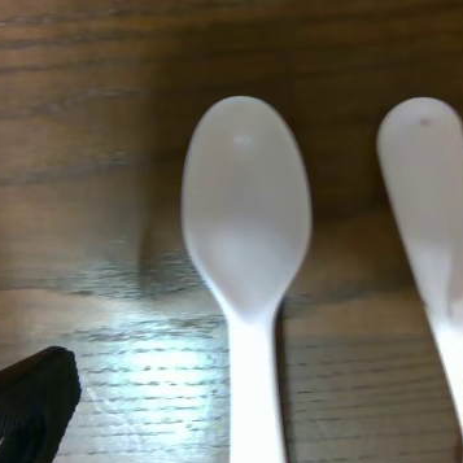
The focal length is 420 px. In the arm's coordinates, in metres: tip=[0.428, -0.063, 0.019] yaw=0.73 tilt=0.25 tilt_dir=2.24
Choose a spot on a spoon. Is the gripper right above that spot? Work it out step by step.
Spoon: pixel (247, 225)
Going straight down, the gripper lands at: (269, 330)
Error right in the picture ≈ -0.007 m
Error up in the picture ≈ 0.033 m
Picture right, in the arm's axes = (cos(yaw), sin(yaw)) = (cos(0.73), sin(0.73)) = (0.745, 0.667)
Picture up, in the arm's axes = (-sin(yaw), cos(yaw)) = (-0.667, 0.745)
Move = error right × picture right + error up × picture up = -0.007 × (0.745, 0.667) + 0.033 × (-0.667, 0.745) = (-0.027, 0.020) m
New position = tip + move = (0.428, -0.063) + (-0.027, 0.020) = (0.401, -0.043) m
Length of the move = √((-0.027)² + 0.020²) = 0.034 m
Lined up (within 0.02 m)? 0.034 ≥ 0.02, so no
